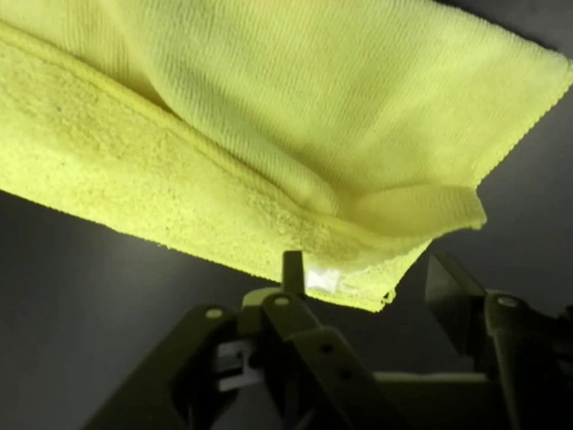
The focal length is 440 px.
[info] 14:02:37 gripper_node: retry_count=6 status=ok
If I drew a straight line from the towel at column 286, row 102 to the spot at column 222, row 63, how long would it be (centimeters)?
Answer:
3.0
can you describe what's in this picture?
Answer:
a yellow cloth with a folded edge lies on a dark surface, with a black robot gripper in front of it.
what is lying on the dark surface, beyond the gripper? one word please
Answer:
cloth
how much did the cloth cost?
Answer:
can't tell from the photo
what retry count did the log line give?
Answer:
it was 6
